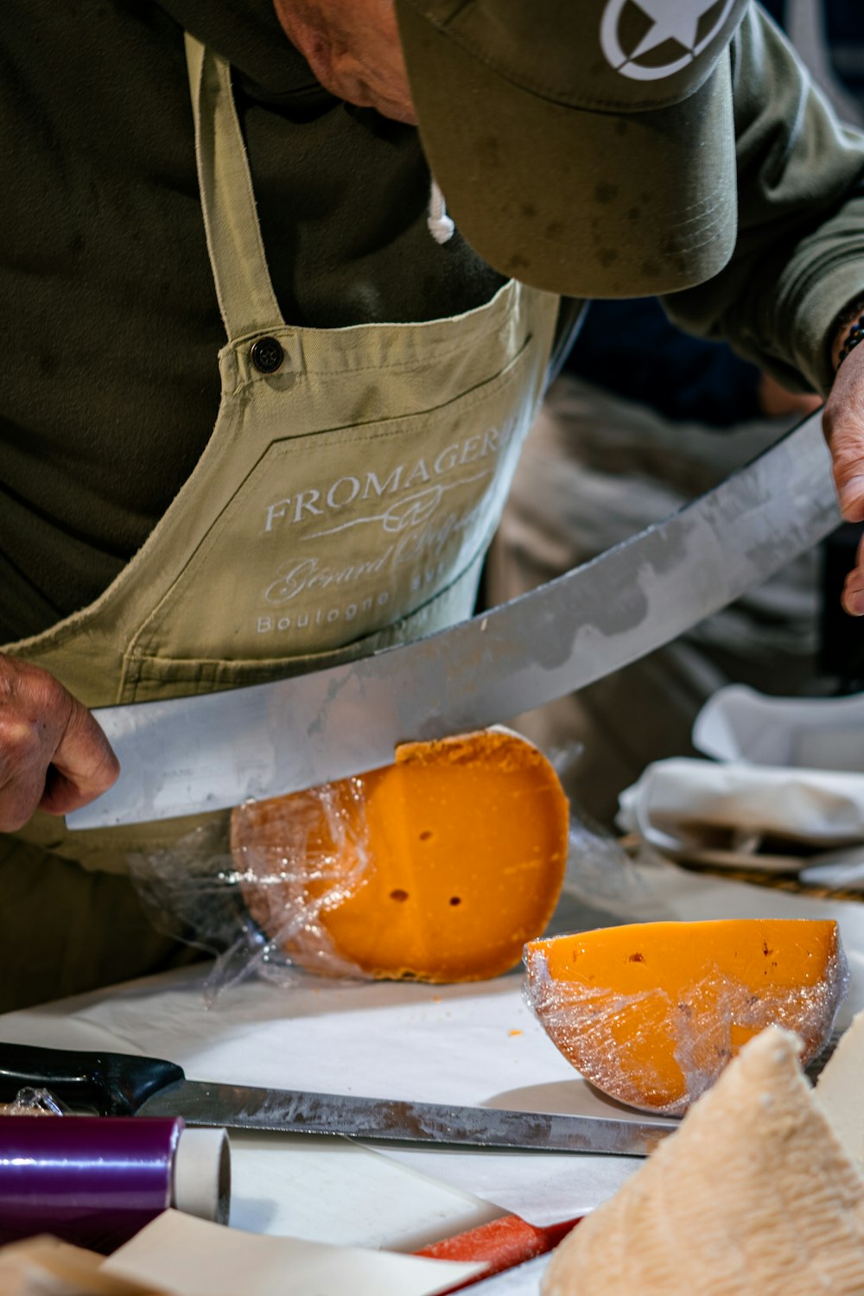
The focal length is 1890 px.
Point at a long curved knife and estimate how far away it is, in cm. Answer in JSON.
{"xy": [472, 652], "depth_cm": 114.3}
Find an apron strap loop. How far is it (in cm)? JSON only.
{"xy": [230, 201], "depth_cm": 103.7}
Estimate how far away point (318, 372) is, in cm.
106.3
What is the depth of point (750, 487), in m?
1.23
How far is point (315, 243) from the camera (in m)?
1.07
